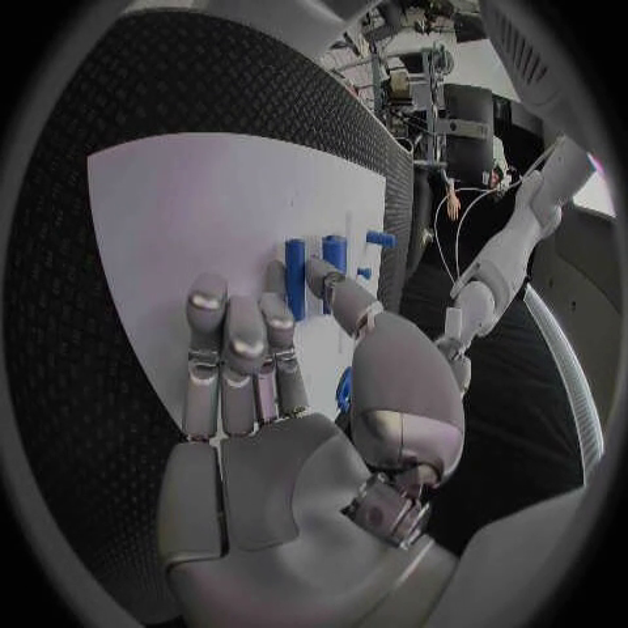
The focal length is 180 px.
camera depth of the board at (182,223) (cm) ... 8
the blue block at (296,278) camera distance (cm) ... 14
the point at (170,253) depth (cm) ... 8
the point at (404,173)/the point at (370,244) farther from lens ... point at (404,173)
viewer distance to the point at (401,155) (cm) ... 34
